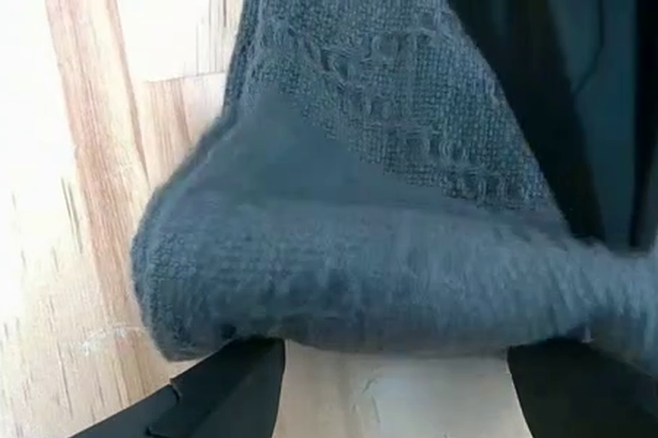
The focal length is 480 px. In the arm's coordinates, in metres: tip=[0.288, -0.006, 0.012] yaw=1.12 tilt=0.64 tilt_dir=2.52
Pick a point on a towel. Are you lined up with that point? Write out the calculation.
Towel: at (376, 219)
Spot straight below the gripper: (403, 344)
Gap right in the picture ≈ -0.010 m
Gap up in the picture ≈ 0.024 m
Picture right, in the arm's axes = (cos(yaw), sin(yaw)) = (cos(1.12), sin(1.12)) = (0.436, 0.900)
Picture up, in the arm's axes = (-sin(yaw), cos(yaw)) = (-0.900, 0.436)
Move = gap right × picture right + gap up × picture up = -0.010 × (0.436, 0.900) + 0.024 × (-0.900, 0.436) = (-0.026, 0.001) m
Target = tip + move = (0.288, -0.006) + (-0.026, 0.001) = (0.262, -0.005) m
Length of the move = √((-0.026)² + 0.001²) = 0.026 m
Lined up (within 0.02 m)? 0.026 ≥ 0.02, so no
